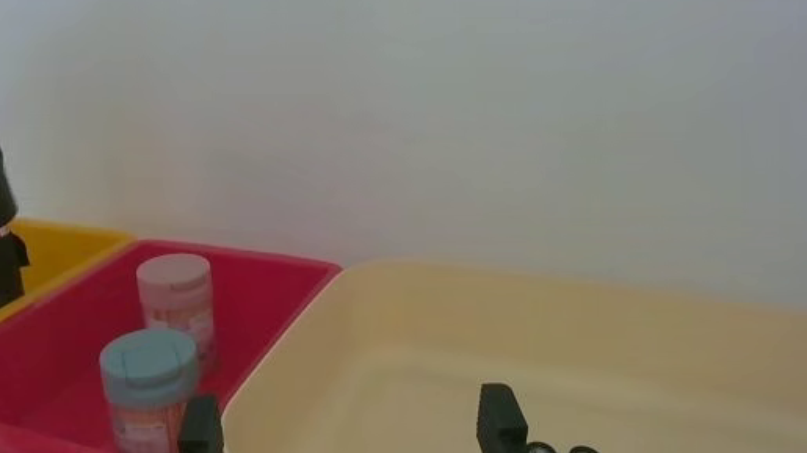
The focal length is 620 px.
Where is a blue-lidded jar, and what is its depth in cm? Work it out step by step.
Location: (149, 367)
Opposite edges: (109, 399), (195, 388)
Size in pixels = √((195 − 109)² + (399 − 388)²) = 87 px
Actual size ≈ 4.2 cm
Depth = focal length × actual size ÷ size in pixels = 620 × 4.2 ÷ 87 = 29.9 cm
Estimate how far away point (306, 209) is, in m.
0.526
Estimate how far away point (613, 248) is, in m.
0.458
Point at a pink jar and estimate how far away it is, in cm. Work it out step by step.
Location: (174, 281)
Opposite edges: (144, 315), (212, 312)
Size in pixels = √((212 − 144)² + (315 − 312)²) = 68 px
Actual size ≈ 4.4 cm
Depth = focal length × actual size ÷ size in pixels = 620 × 4.4 ÷ 68 = 40.1 cm
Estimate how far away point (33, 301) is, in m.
0.396
